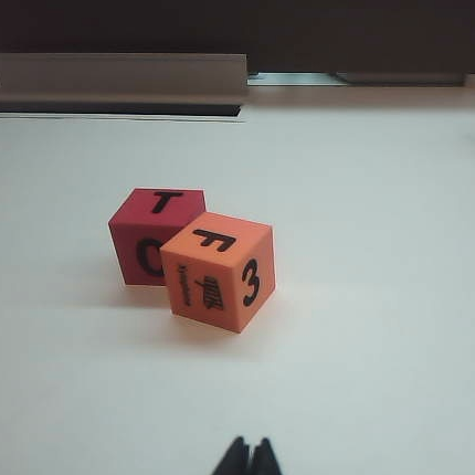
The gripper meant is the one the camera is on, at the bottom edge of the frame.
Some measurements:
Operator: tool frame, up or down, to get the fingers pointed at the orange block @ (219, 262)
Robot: down
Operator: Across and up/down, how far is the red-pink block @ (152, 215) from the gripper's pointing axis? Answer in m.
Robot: left 0.093 m, then down 0.065 m
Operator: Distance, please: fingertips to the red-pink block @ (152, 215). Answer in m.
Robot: about 0.262 m
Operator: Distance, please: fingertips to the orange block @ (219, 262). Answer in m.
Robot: about 0.199 m
